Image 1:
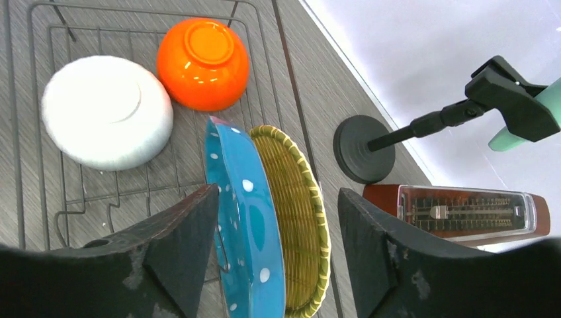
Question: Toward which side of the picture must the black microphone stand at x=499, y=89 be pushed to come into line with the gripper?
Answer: Left

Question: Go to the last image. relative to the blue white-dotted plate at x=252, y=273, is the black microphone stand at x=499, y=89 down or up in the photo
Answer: Up

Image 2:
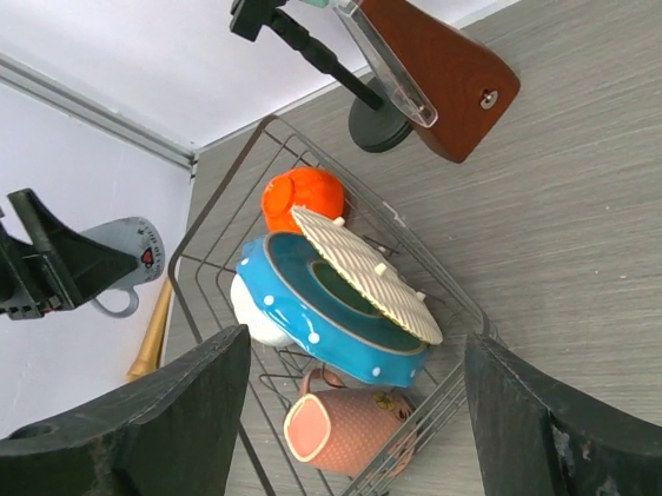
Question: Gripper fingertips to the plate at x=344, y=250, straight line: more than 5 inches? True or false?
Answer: True

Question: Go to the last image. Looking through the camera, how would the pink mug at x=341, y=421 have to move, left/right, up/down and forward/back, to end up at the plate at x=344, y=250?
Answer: Right: 0.1 inches, up: 5.4 inches and back: 0.6 inches

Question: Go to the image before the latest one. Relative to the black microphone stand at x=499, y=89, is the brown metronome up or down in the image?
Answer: Down

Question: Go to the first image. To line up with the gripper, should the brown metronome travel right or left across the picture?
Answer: Left

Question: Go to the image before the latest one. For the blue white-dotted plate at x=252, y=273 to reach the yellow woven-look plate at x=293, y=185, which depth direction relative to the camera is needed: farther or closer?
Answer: Farther

